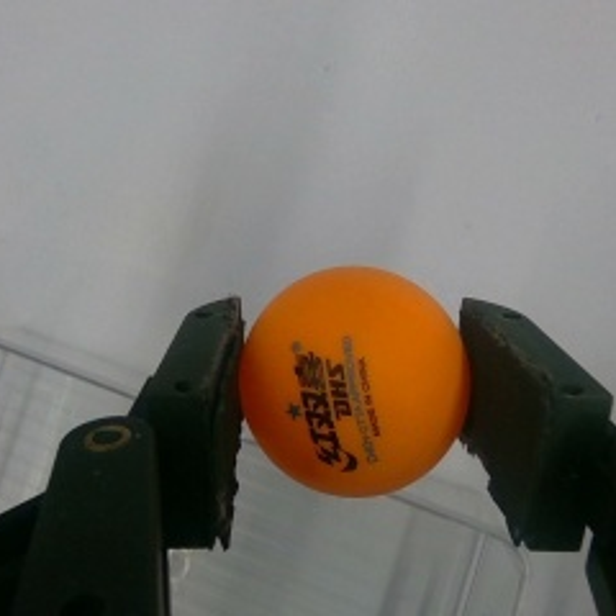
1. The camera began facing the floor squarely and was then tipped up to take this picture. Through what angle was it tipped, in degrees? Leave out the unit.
16
